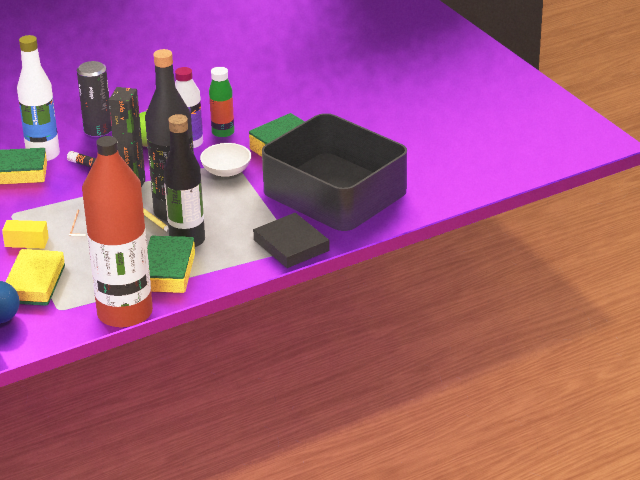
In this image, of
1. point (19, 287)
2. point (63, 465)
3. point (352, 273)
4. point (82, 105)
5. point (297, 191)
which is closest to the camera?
point (19, 287)

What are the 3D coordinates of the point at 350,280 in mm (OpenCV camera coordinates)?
(68, 91, 3725)

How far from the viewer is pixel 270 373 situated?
3.461 m

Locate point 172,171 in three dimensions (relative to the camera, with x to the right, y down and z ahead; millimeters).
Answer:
(-237, -110, 2669)

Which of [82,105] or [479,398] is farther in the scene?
[479,398]

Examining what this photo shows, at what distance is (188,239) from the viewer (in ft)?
8.892

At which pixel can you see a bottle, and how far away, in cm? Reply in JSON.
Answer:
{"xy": [117, 238], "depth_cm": 248.2}

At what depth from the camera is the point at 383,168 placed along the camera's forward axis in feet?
9.142

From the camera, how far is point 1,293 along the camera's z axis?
2554 millimetres

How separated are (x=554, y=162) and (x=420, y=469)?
67.7 cm

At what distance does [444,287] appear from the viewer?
3.696 metres

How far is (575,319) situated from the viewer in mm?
3592

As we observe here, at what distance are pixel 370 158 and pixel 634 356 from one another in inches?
35.26

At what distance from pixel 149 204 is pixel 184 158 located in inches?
8.76

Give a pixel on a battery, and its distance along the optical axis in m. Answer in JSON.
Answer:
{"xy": [80, 159], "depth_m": 2.958}

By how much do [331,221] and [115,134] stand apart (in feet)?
1.307

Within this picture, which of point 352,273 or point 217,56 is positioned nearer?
point 217,56

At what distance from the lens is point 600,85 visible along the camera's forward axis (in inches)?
174.19

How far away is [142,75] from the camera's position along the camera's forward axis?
3234mm
